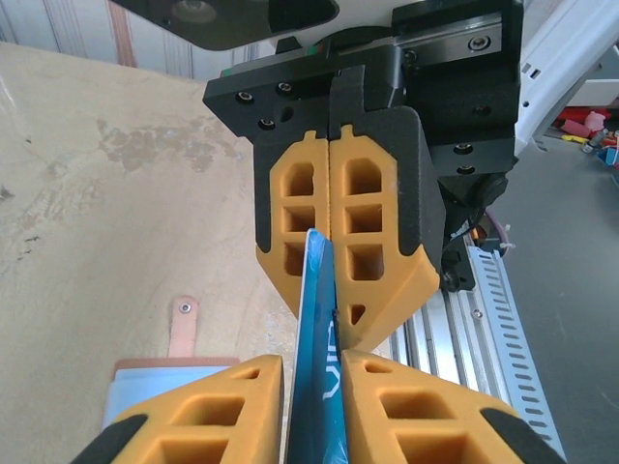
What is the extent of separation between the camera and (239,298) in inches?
15.05

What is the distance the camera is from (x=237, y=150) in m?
0.530

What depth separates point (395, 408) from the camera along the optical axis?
0.072m

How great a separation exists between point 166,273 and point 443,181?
306 mm

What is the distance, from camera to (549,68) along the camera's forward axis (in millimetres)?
331

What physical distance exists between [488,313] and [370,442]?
0.424m

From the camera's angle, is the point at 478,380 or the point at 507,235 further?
the point at 507,235

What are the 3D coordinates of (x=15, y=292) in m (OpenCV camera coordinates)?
(-0.267, 0.058, 0.343)

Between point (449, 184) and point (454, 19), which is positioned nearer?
point (454, 19)

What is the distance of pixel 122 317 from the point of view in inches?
13.65

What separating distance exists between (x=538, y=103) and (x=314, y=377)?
360mm

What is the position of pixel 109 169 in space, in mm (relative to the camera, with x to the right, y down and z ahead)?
(-242, -74, 463)

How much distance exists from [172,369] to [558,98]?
1.389ft

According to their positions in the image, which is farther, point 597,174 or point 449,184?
point 597,174

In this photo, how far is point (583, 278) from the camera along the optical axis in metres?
0.487

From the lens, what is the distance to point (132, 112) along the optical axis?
54.3 centimetres

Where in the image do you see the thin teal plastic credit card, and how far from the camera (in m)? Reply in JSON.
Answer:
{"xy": [319, 309], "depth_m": 0.093}

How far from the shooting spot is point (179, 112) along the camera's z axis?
56.1 centimetres
